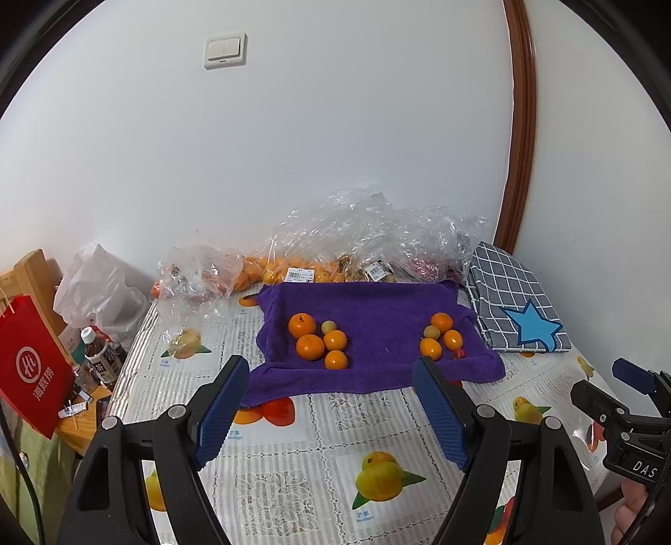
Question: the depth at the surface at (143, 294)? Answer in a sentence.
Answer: I'd estimate 57.6 cm.

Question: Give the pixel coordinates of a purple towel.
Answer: (378, 310)

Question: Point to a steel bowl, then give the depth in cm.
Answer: I'd need a view that shows the steel bowl, and this one doesn't.

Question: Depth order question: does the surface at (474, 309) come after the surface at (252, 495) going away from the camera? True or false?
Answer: true

